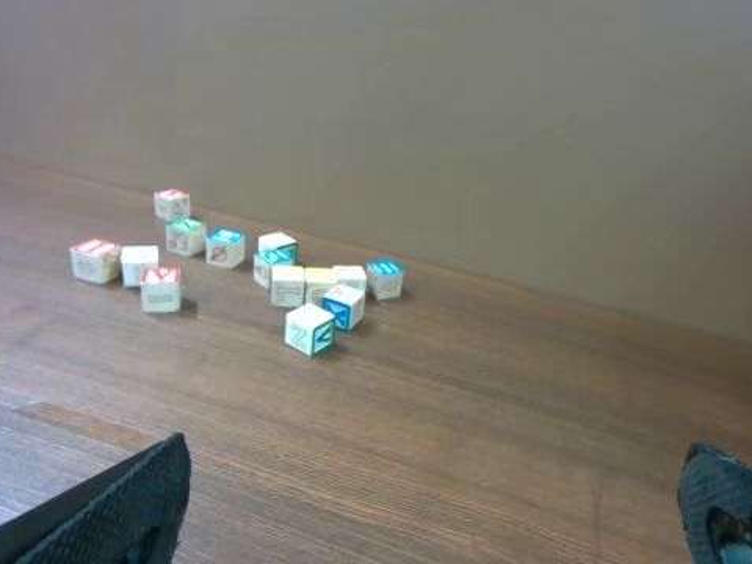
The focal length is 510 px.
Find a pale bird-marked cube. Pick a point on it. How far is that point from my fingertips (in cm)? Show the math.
Where the fingertips would meet: at (434, 467), depth ~ 9.5 cm
Pale bird-marked cube: at (93, 253), depth ~ 46.7 cm
Ahead = object depth - fingertip depth = 46.7 - 9.5 = 37.2 cm
Right of the fingertips ~ -31.7 cm
Down from the fingertips ~ -6.0 cm
Distance = sqrt(ahead**2 + right**2 + down**2) = sqrt(37.2**2 + (-31.7)**2 + (-6.0)**2) = 49.2 cm
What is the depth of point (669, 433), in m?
0.425
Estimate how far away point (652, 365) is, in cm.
52.0
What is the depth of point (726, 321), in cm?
61.0
